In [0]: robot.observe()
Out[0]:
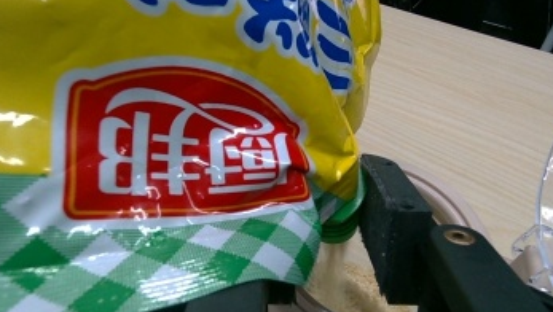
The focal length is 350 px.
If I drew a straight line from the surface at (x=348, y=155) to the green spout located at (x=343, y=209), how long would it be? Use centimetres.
Around 1.6 cm, point to point.
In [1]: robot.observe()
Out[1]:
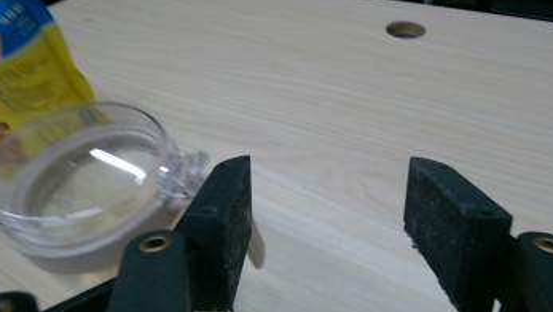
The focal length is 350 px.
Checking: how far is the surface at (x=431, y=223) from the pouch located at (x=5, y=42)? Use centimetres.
28.2 cm or so.
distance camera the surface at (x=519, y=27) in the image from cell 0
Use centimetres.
Approximately 166.0 cm.
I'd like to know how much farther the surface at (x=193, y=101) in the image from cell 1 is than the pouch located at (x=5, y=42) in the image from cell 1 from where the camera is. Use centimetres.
by 12.4 cm
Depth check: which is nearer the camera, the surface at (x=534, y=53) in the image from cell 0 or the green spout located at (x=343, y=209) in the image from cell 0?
I'd say the green spout located at (x=343, y=209) in the image from cell 0.
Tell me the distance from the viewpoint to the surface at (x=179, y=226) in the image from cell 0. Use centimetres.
The camera is 6.2 cm from the surface at (x=179, y=226) in the image from cell 0.
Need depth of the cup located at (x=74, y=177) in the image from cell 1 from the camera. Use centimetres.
19.1 cm from the camera.
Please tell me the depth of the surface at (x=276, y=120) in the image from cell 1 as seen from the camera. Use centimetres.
Around 32.9 cm.
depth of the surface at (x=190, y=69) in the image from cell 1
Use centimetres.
It's roughly 40.8 cm from the lens.
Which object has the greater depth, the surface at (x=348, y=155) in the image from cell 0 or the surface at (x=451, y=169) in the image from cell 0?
Probably the surface at (x=451, y=169) in the image from cell 0.
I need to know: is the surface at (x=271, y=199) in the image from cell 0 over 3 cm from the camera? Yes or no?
yes
